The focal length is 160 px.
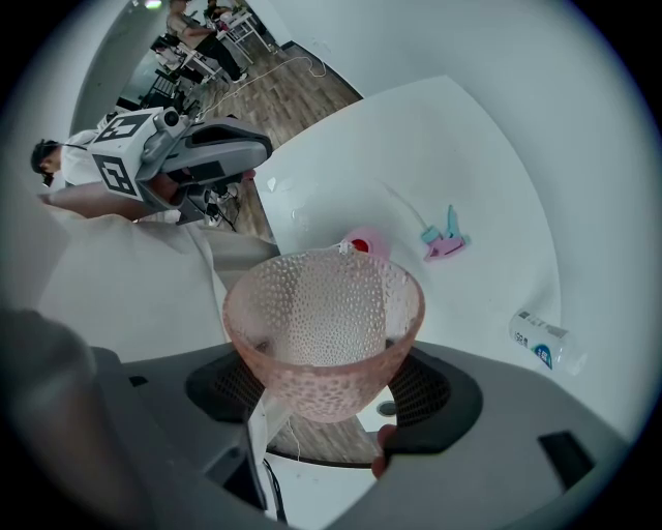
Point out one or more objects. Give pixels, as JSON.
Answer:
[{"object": "pink dimpled glass cup", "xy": [323, 326]}]

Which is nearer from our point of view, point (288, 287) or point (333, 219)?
point (288, 287)

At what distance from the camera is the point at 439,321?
0.859 feet

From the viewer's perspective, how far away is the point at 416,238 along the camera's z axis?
0.269 metres

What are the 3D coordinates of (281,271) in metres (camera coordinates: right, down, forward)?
(-0.027, 0.005, 0.089)

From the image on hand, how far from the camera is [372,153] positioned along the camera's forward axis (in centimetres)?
28.0

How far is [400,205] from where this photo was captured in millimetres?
274

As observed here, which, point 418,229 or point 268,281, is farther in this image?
point 418,229

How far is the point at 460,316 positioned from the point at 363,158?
14.70 inches

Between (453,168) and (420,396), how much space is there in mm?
368

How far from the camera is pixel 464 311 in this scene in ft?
0.801

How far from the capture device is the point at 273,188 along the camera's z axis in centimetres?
35.0

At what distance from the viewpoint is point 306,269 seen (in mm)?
93

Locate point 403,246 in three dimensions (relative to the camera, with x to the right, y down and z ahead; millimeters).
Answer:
(140, -31, 277)

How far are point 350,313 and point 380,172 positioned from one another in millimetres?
293

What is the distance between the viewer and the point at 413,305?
0.064 m

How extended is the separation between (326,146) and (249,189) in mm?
1342
